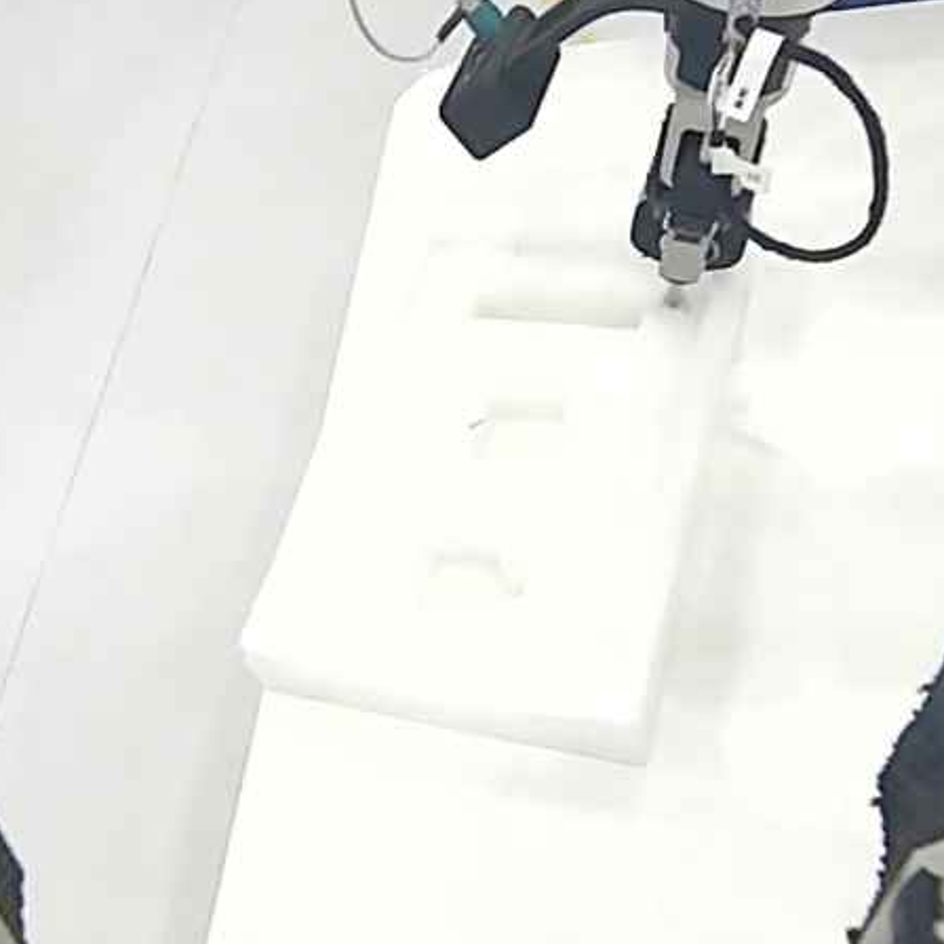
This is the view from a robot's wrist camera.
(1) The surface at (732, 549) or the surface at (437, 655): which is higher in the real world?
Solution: It's the surface at (437, 655).
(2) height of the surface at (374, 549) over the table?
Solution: It's 3.3 centimeters up.
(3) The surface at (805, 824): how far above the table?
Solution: It's 0.0 centimeters up.
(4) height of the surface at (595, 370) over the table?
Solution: It's 3.1 centimeters up.
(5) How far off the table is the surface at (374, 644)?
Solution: It's 3.5 centimeters up.
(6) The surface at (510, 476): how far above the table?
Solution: It's 3.0 centimeters up.
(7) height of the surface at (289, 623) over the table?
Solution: It's 4.0 centimeters up.
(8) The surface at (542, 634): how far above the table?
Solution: It's 3.3 centimeters up.
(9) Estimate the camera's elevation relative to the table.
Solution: The camera is at 45.0 centimeters.
